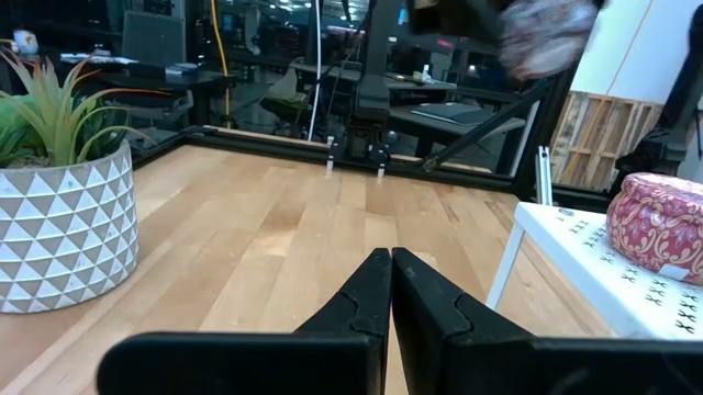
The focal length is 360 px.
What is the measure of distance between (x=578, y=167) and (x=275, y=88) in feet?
9.655

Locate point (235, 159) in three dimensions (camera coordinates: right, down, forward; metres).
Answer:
(-0.239, -0.084, 0.714)

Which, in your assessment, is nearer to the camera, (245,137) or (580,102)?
(245,137)

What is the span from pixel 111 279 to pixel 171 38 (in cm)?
318.3

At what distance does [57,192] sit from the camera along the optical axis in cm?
26.2

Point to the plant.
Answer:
(60, 209)

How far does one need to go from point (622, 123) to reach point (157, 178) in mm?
3928

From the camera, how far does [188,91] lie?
1989 millimetres

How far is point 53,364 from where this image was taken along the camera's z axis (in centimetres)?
25.4

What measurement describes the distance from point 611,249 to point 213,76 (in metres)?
2.365

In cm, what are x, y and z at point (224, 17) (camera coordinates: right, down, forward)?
(-115.7, -164.1, 313.6)

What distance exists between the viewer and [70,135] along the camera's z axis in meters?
0.274

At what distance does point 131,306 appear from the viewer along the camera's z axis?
31.5 centimetres

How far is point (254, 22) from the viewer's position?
10.342 ft

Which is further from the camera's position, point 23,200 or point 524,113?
point 524,113

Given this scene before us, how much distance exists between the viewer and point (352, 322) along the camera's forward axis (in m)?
0.062

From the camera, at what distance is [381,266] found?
0.090 meters

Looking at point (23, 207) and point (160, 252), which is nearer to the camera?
point (23, 207)
